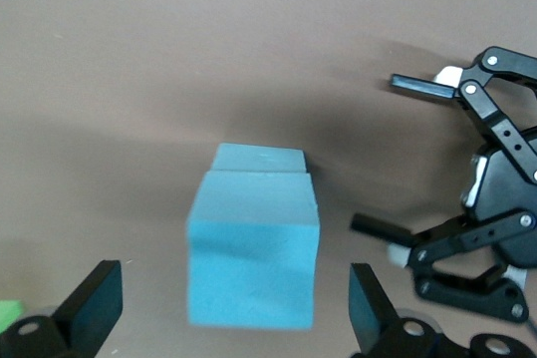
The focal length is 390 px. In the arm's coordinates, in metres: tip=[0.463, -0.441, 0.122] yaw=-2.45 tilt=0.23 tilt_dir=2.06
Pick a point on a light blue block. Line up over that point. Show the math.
Light blue block: at (243, 158)
Going straight down, the gripper lands at: (241, 240)
Error right in the image ≈ -0.007 m
Error up in the image ≈ 0.006 m
Image right, in the arm's axes = (cos(yaw), sin(yaw)) = (cos(-2.45), sin(-2.45)) = (-0.770, -0.638)
Image up, in the arm's axes = (-sin(yaw), cos(yaw)) = (0.638, -0.770)
Move = error right × image right + error up × image up = -0.007 × (-0.770, -0.638) + 0.006 × (0.638, -0.770) = (0.009, 0.000) m
Target = tip + move = (0.463, -0.441) + (0.009, 0.000) = (0.472, -0.441) m
Length of the move = √(0.009² + 0.000²) = 0.009 m
Lined up already (within 0.02 m)? 0.009 < 0.02, so yes
